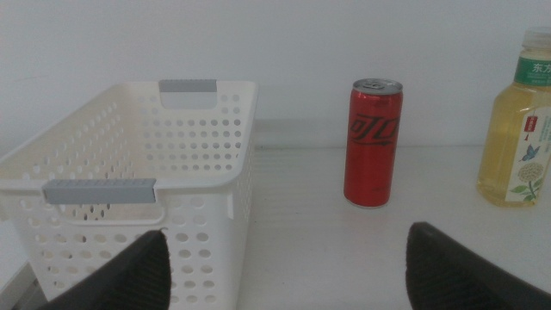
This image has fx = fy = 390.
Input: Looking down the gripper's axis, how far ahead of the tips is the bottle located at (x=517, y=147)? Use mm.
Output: 316 millimeters.
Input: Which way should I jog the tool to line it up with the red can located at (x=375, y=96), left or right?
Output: Right.
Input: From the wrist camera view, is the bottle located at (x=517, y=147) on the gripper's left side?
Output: No.
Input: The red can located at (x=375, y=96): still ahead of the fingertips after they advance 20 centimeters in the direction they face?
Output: Yes.
